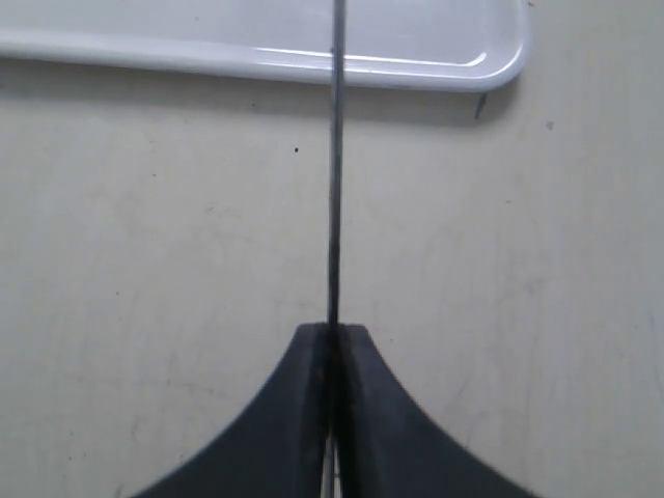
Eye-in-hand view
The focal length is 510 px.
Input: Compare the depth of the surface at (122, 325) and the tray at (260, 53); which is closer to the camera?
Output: the surface at (122, 325)
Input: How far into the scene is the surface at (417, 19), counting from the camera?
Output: 237 mm
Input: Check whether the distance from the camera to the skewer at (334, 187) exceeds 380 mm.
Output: no
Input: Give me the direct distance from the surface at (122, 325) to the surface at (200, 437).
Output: 48 mm
